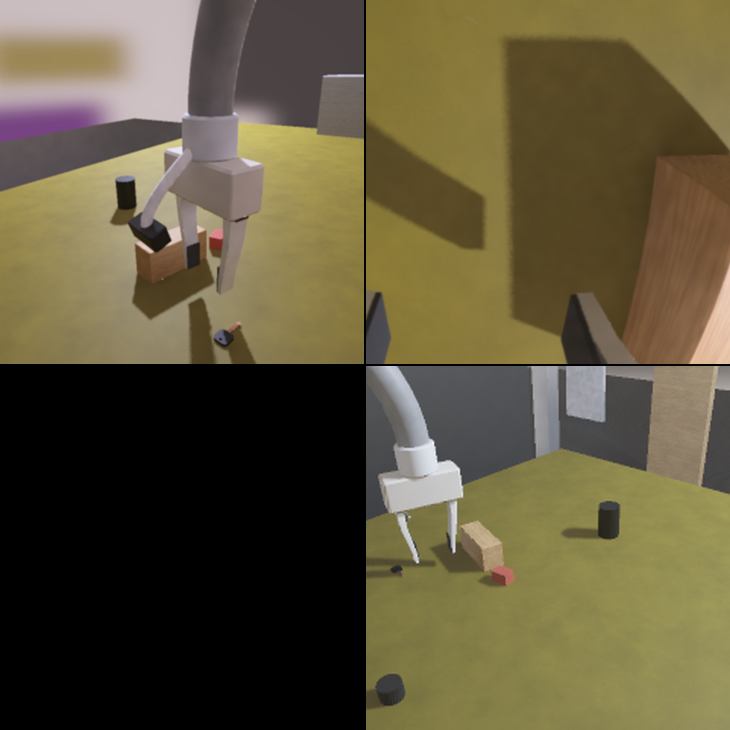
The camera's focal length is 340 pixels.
Point 431,133 has a depth from the camera of 11.5 centimetres.
Comparing point 694,67 with point 412,46, the nearer to the camera is point 412,46.
Point 507,153 appears at a camera distance of 12.3 centimetres.
Ranking point 382,59 and point 706,161 by depth, the farther comes out as point 706,161.
Taking depth into account, the block at pixel 712,275 and point 706,161 are 5.0 centimetres apart.
Measured point to point, point 431,133 and point 415,117 are 0.8 centimetres apart.
The z-distance from the camera to the block at pixel 712,275 is 9.7 centimetres.
The Euclidean distance from point 382,59 to point 412,46 measures 1.2 centimetres.
